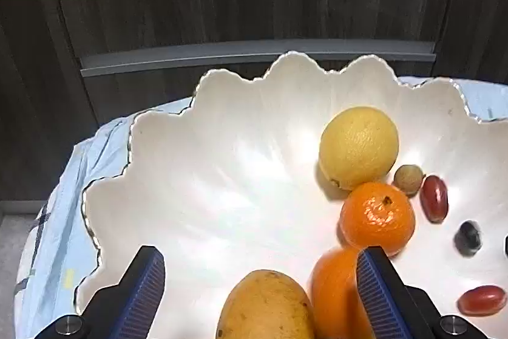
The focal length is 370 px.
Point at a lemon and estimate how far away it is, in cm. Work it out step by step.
Location: (360, 140)
Endpoints: (318, 160), (397, 131)
Size in the image = sqrt((397 - 318)^2 + (160 - 131)^2) = 84 px
True size: about 5.7 cm
Distance from the camera = focal length * true size / size in the image = 370 * 5.7 / 84 = 25.1 cm
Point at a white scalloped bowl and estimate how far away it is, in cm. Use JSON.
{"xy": [222, 186], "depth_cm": 25.1}
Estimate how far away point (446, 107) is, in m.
0.256
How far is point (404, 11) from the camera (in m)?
0.510
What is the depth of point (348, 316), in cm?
15.0
